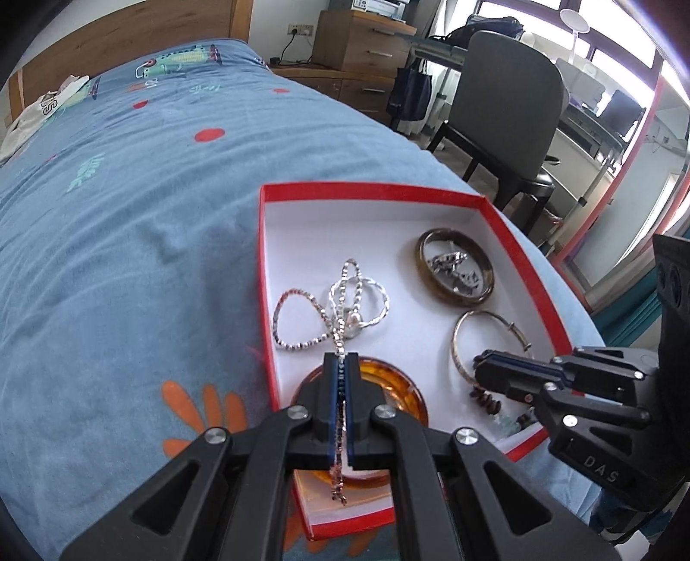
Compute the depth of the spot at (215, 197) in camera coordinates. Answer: approximately 20.5 centimetres
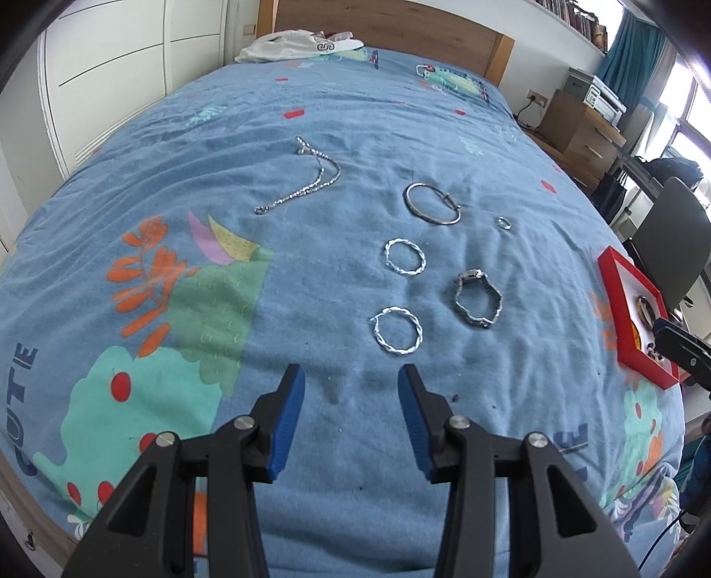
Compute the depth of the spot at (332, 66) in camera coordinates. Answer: approximately 80.9 centimetres
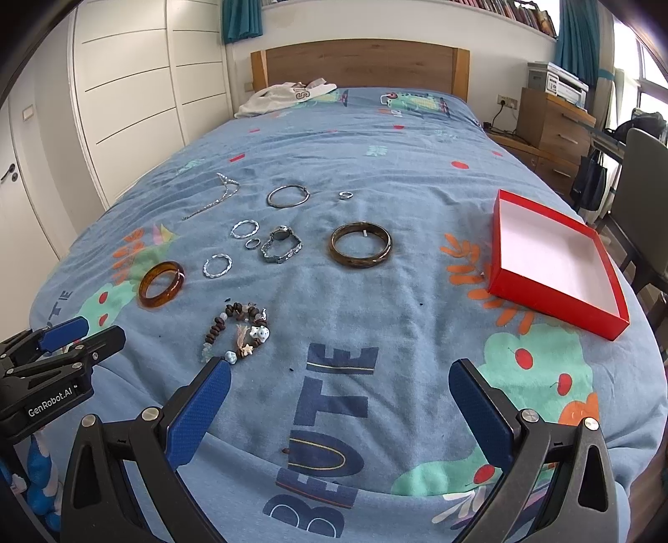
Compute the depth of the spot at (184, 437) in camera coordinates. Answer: approximately 6.2 centimetres
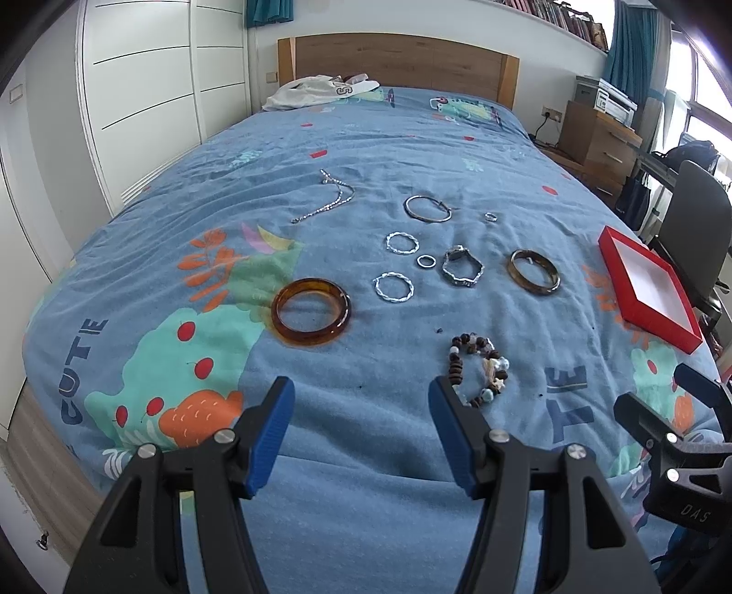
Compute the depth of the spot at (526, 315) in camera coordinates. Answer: approximately 25.5 centimetres
